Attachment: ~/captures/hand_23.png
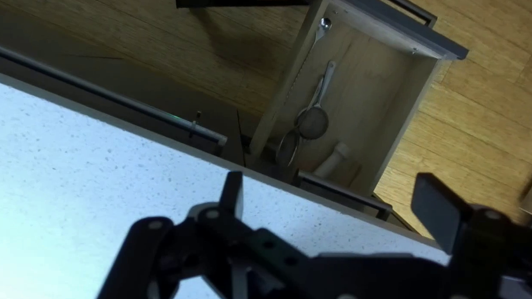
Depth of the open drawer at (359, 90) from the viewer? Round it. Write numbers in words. sixty-nine centimetres
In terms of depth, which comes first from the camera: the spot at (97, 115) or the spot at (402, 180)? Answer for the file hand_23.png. the spot at (97, 115)
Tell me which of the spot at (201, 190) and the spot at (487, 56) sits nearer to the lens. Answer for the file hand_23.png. the spot at (201, 190)
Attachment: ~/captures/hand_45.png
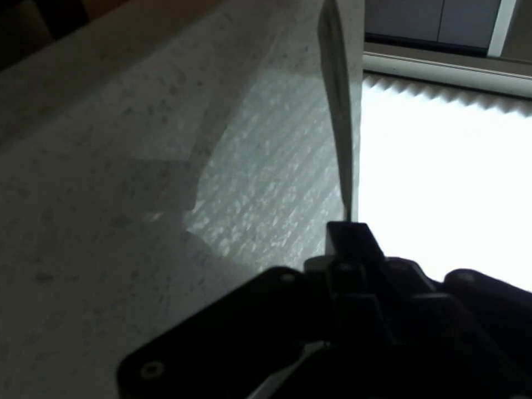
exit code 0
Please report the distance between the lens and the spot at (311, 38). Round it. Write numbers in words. eighteen centimetres
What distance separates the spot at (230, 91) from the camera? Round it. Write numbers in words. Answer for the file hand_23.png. one hundred twenty-two centimetres
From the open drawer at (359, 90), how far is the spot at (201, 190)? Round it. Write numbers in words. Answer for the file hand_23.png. forty-six centimetres
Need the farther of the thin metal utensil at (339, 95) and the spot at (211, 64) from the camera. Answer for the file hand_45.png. the thin metal utensil at (339, 95)
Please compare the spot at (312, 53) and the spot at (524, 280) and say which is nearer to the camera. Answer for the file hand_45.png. the spot at (312, 53)
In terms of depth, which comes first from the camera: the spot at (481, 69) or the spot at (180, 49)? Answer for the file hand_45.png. the spot at (180, 49)
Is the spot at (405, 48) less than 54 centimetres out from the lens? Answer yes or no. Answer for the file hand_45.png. no
